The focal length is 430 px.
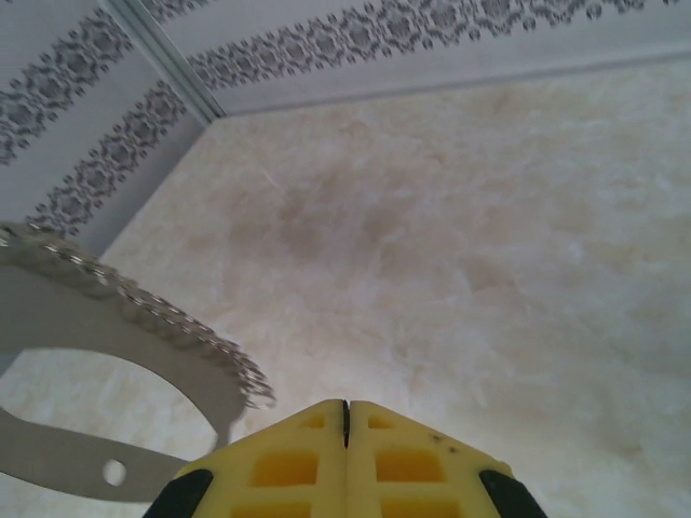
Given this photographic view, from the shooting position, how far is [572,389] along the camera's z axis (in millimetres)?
261

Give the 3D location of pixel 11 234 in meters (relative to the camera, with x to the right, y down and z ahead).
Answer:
(-0.110, -0.010, 0.139)

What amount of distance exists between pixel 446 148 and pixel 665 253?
0.230 m

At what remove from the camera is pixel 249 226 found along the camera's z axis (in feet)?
1.750

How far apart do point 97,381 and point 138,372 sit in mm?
67

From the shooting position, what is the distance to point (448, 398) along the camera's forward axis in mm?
292

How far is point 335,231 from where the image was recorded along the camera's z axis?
0.452m

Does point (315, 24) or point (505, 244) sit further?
point (315, 24)

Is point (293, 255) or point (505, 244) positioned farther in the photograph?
point (293, 255)

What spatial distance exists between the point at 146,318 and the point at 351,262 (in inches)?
10.42

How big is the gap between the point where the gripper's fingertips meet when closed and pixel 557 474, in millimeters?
206

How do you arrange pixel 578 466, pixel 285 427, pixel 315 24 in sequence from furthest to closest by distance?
pixel 315 24
pixel 578 466
pixel 285 427

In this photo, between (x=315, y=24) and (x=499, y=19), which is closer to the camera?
(x=499, y=19)

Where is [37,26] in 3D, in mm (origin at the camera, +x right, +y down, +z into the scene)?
(-452, -348, 617)

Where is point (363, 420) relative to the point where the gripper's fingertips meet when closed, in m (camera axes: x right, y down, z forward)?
(0.003, -0.005, -0.012)

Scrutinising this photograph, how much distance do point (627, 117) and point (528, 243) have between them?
0.152 m

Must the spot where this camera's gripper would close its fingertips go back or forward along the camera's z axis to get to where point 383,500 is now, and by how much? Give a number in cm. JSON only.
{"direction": "back", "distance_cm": 3.6}

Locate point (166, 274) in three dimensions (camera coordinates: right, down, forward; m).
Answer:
(-0.235, 0.015, 0.556)

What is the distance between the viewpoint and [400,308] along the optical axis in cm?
35.6

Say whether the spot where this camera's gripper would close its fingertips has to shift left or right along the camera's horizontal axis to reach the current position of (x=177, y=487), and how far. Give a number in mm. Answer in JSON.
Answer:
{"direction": "left", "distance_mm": 25}

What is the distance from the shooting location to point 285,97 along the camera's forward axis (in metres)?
0.717

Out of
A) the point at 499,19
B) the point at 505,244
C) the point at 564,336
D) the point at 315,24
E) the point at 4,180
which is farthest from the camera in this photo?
the point at 4,180

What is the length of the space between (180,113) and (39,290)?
2.469 ft

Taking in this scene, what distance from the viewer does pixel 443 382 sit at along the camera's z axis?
0.301 m

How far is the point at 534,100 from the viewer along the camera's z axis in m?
0.431

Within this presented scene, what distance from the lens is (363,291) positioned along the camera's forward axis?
38.5 centimetres

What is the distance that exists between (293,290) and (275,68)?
420 millimetres
